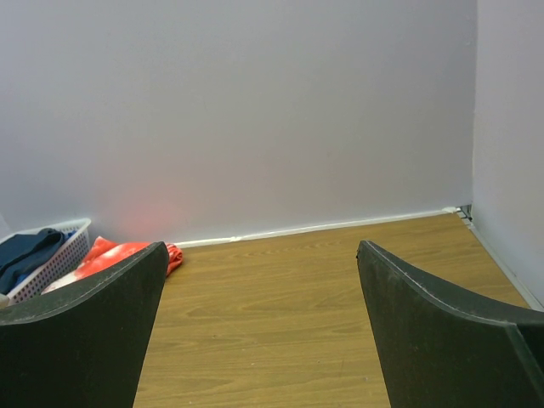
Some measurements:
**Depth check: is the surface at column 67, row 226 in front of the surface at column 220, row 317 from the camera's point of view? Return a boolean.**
False

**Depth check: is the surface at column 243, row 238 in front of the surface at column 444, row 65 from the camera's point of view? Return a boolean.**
False

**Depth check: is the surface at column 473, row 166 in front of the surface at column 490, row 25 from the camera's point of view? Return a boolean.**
False

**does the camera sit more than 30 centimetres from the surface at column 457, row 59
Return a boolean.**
True

